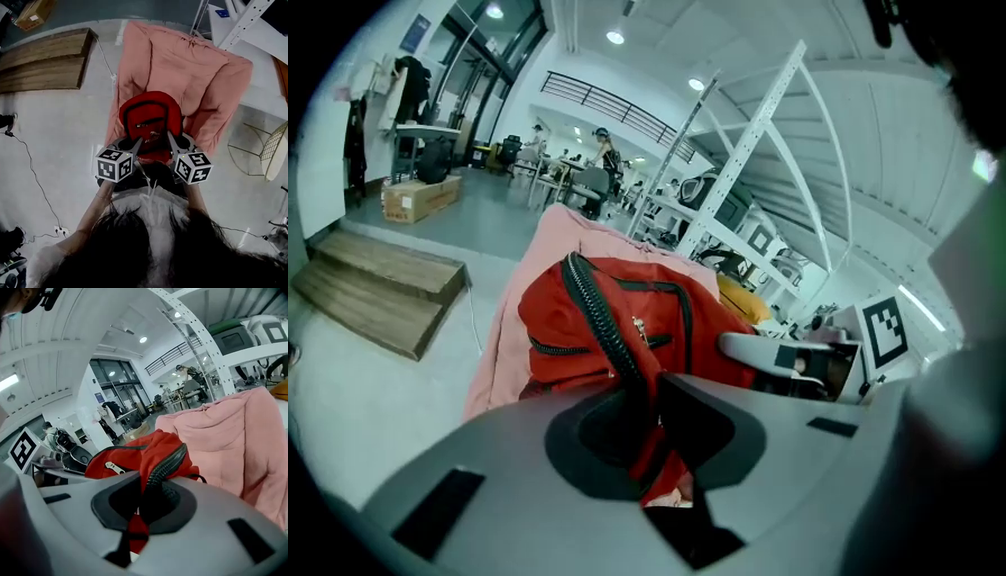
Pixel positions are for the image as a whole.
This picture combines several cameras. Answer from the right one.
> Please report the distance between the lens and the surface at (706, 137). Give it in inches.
It's about 26.4 in away.
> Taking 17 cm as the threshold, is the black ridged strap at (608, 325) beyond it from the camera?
No.
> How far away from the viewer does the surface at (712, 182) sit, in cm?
About 61.6 cm from the camera.
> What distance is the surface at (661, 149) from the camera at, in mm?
It's roughly 4601 mm from the lens.
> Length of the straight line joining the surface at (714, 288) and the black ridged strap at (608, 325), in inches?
Just about 22.3 in.
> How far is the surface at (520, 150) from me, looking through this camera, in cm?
Maybe 220.7 cm.
